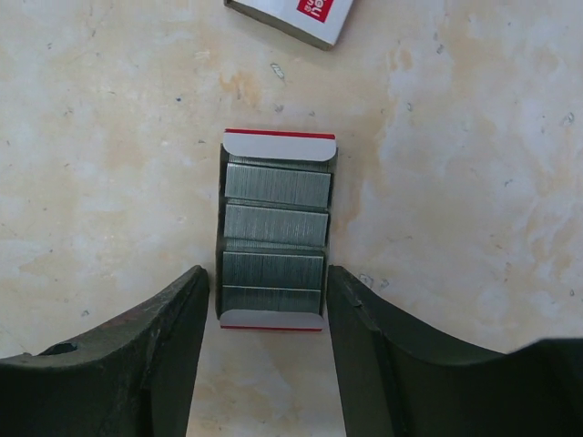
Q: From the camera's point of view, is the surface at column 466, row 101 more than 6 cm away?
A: Yes
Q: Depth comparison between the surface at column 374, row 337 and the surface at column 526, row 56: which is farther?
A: surface at column 526, row 56
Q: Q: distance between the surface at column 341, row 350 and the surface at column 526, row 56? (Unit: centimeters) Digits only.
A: 12.2
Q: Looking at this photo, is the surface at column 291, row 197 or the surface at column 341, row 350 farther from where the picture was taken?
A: surface at column 291, row 197
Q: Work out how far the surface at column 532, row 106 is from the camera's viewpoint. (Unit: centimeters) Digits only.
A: 14.6
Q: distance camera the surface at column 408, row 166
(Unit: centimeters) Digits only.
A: 14.7
